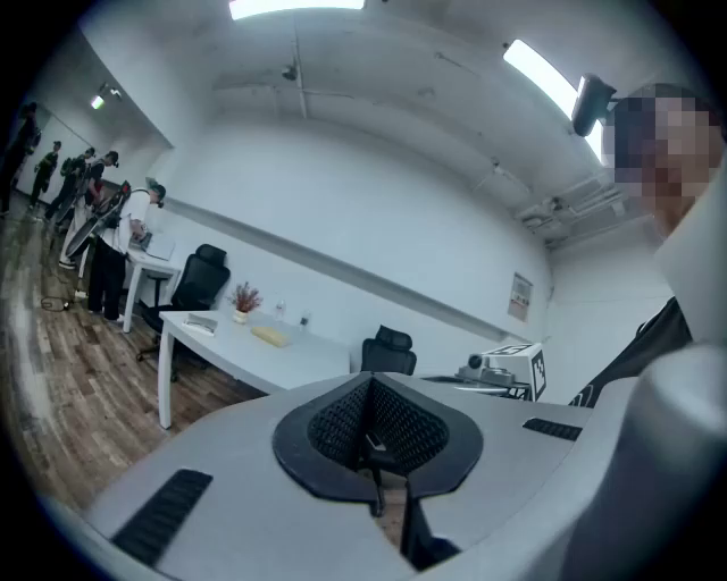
Q: What depth would a depth sensor at the camera report for the point at (209, 300)?
A: 1.12 m
Q: Estimate the camera's range to the point at (358, 291).
A: 1.62 m
Q: If I'm looking through this camera, how far away is the point at (415, 251)?
A: 1.57 m
Q: Depth reading at the point at (364, 353)?
A: 1.29 m
Q: Guess how far the point at (394, 207) is from the lens.
A: 1.58 m
Q: In this picture, how far from the camera is the point at (256, 195)?
A: 1.42 m
Q: Say the depth of the point at (291, 221).
A: 1.44 m
